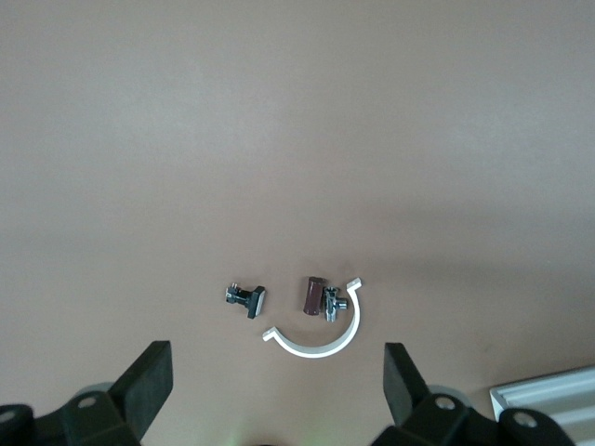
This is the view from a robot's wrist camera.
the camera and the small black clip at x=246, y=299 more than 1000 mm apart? No.
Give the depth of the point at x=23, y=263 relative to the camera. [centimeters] About 63.8 cm.
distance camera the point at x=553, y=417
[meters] About 0.634 m.
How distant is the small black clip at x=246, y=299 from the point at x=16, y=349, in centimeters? About 45.6 cm.
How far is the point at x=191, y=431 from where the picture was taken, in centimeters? About 69.6 cm.
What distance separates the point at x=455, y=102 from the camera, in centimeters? About 56.5 cm.
